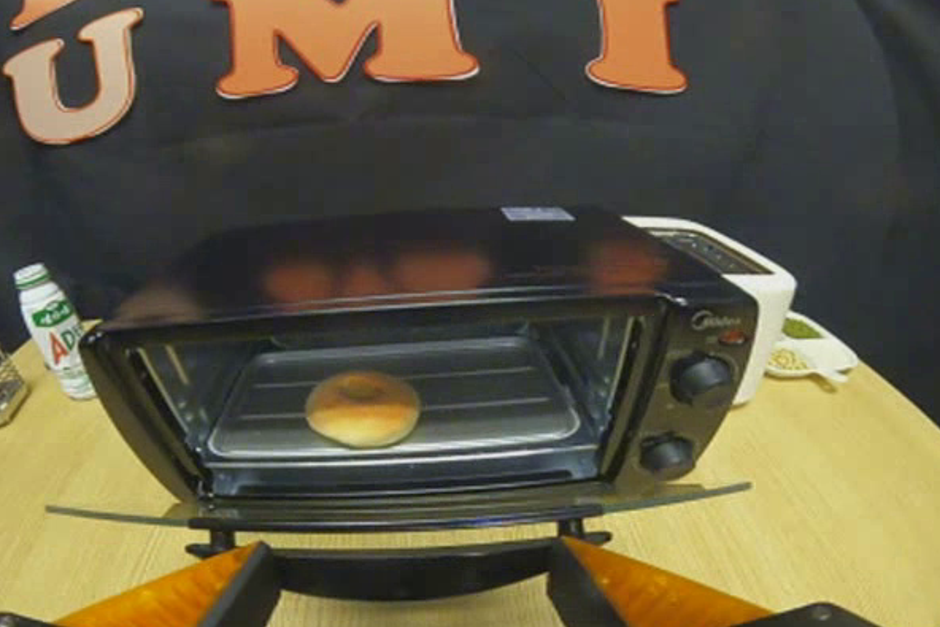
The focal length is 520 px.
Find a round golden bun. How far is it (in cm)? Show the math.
Position in the image: (361, 411)
Endpoints: (305, 409), (419, 409)
Size in the image = 419 - 305 = 114 px
Physical size ≈ 7.3 cm
Depth = focal length * physical size / size in the image = 520 * 7.3 / 114 = 33.3 cm
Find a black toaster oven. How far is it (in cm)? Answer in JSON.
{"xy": [545, 364], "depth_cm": 40.2}
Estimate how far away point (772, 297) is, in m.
0.35
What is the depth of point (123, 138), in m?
0.69
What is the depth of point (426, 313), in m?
0.25
